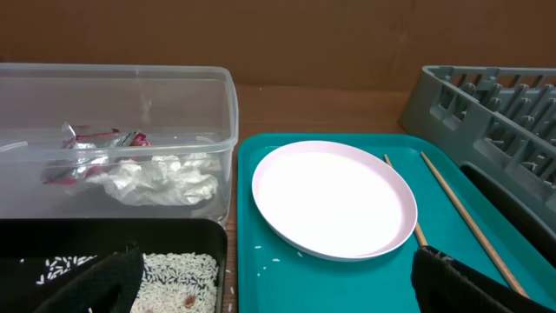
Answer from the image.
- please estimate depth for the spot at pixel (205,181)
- Maybe 28.5 centimeters.
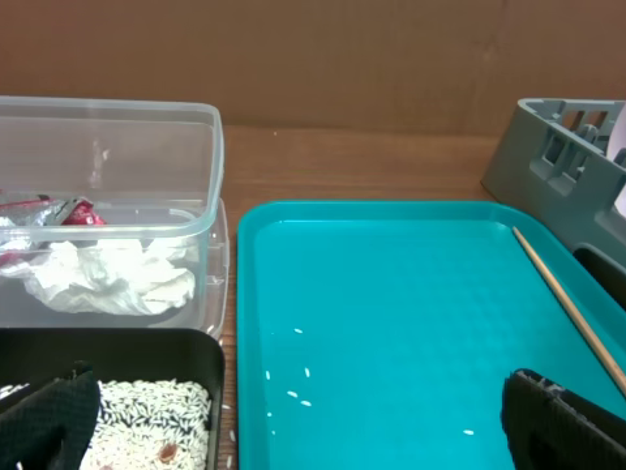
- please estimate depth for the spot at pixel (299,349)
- Maybe 29.2 centimeters.
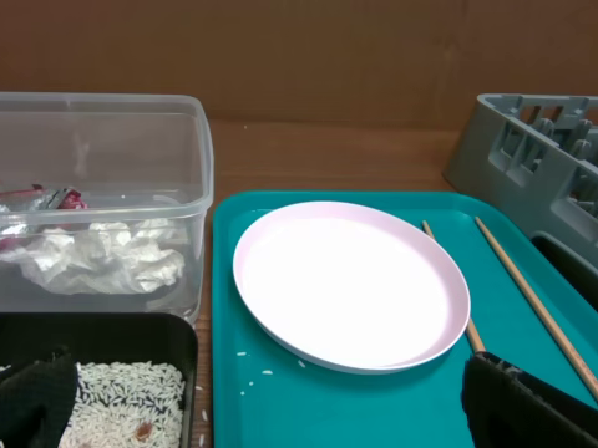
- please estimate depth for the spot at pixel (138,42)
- Maybe 52.1 centimeters.
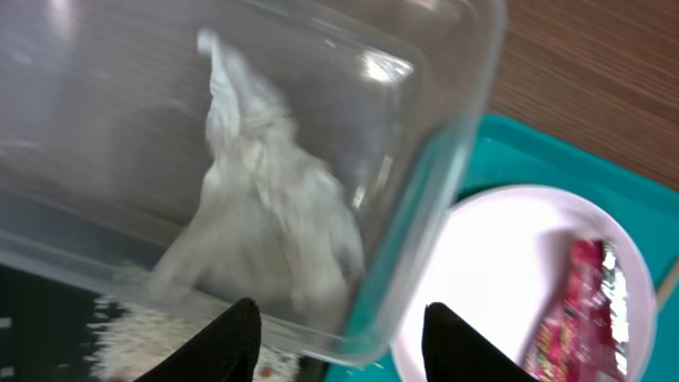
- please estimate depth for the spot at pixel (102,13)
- Maybe 24.4 centimeters.
